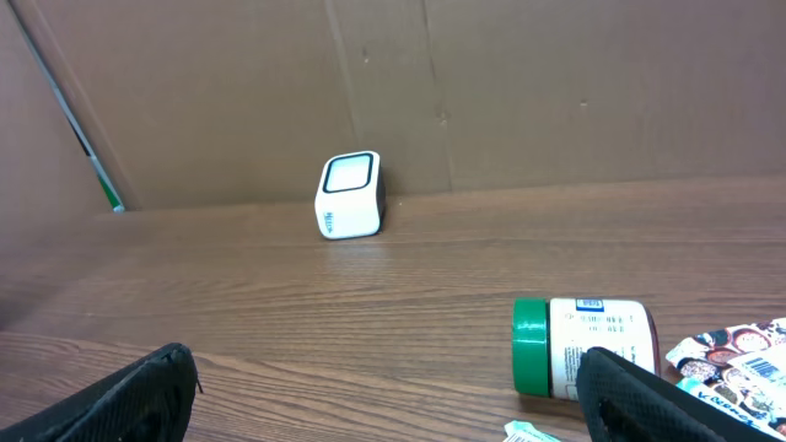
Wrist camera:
From fingertips to the jar at column 563, row 325, what's the distance, in metres? Round it. Number only. 0.20
